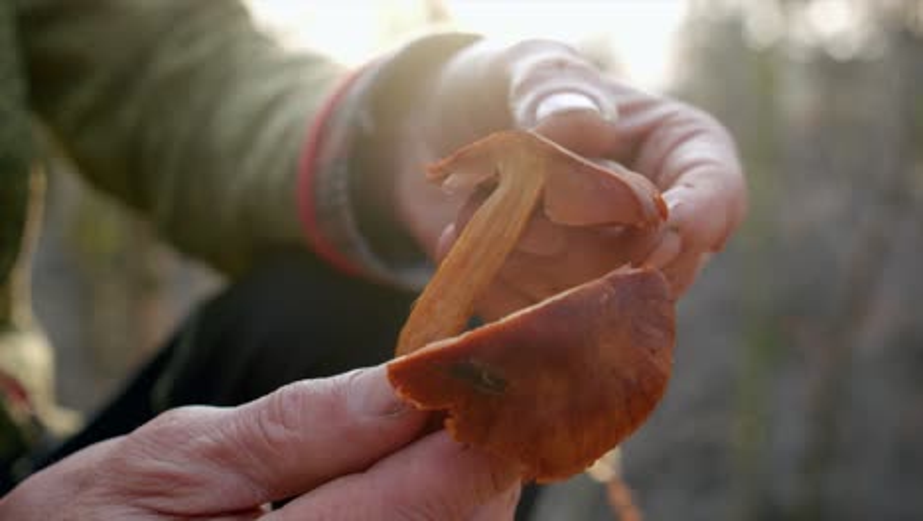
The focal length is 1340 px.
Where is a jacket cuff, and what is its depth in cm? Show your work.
Location: (357, 158)
Opposite edges: (348, 273), (387, 56)
Apparent span = √((387 - 348)² + (273 - 56)²) = 220 px
Real span ≈ 7.5 cm
Distance = focal length × real span / apparent span = 1340 × 7.5 / 220 = 45.7 cm
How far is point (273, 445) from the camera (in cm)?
29.7
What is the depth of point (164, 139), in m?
0.533
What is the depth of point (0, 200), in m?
0.458
